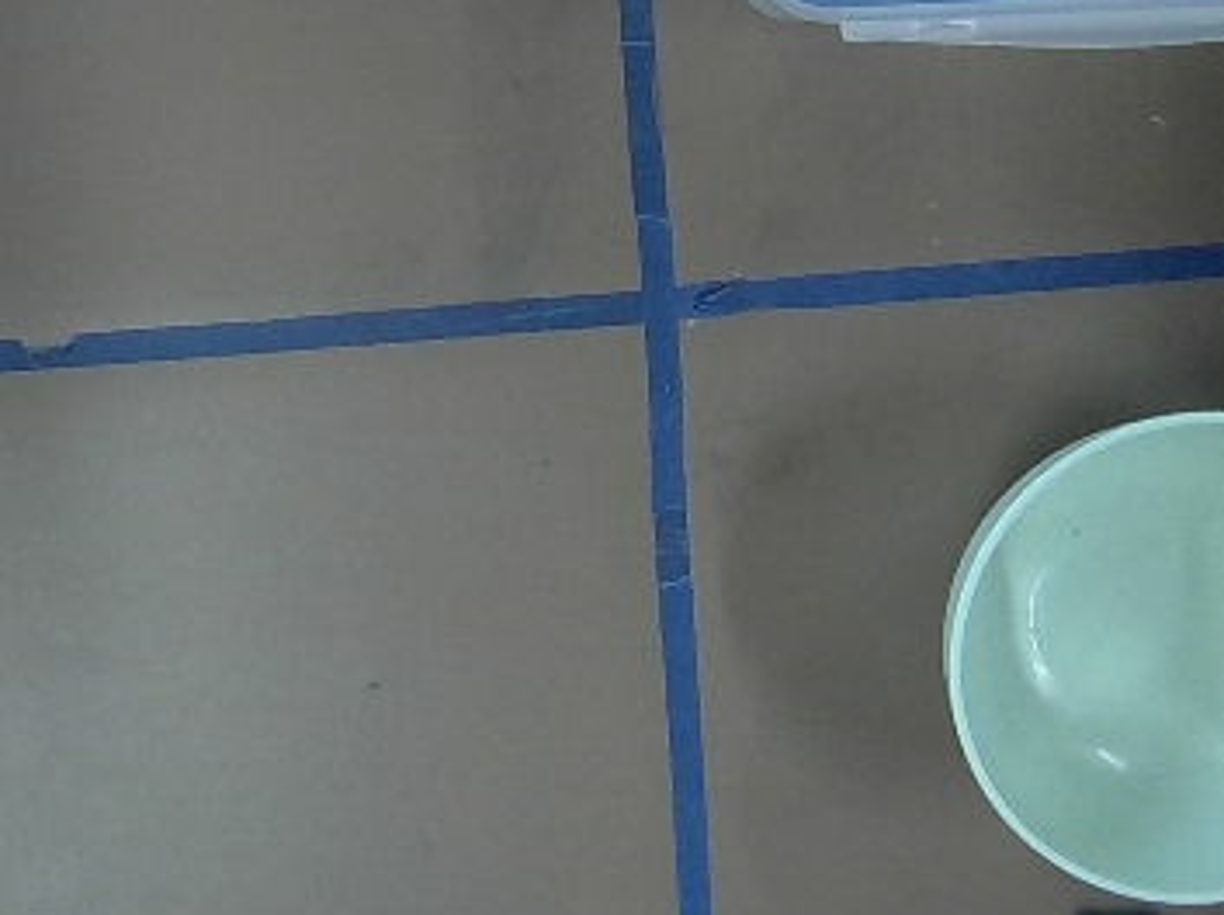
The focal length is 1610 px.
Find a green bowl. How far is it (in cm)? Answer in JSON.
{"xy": [1194, 618], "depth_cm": 48.1}
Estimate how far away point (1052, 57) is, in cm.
46.8
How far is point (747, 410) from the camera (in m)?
0.481
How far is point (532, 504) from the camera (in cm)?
48.4
